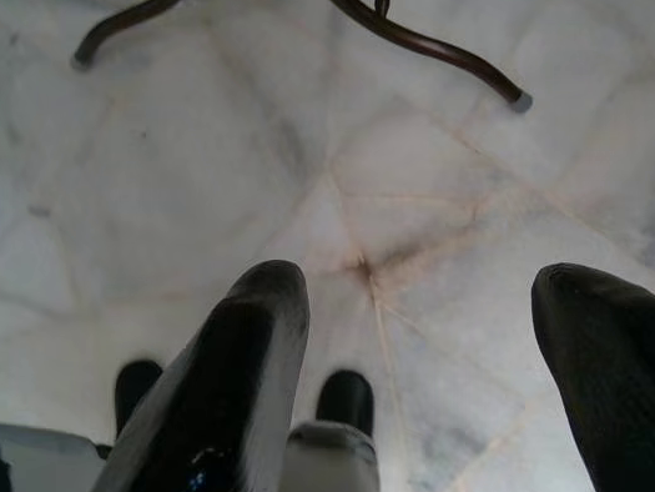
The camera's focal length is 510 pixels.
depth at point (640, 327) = 7 cm
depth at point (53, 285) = 70 cm
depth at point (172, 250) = 69 cm
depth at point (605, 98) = 68 cm
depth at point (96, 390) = 67 cm
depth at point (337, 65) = 72 cm
